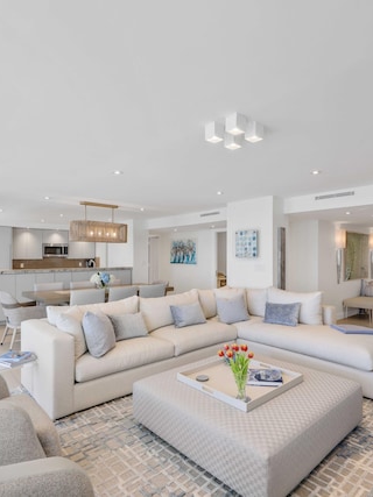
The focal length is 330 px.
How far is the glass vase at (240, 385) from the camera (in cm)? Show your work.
Endpoints: (242, 373), (243, 401)
Physical size ≈ 19.8 cm
Apparent size = √((243 - 242)² + (401 - 373)²) = 28 px
Distance from the camera = focal length · physical size / apparent size = 330 · 19.8 / 28 = 233.4 cm
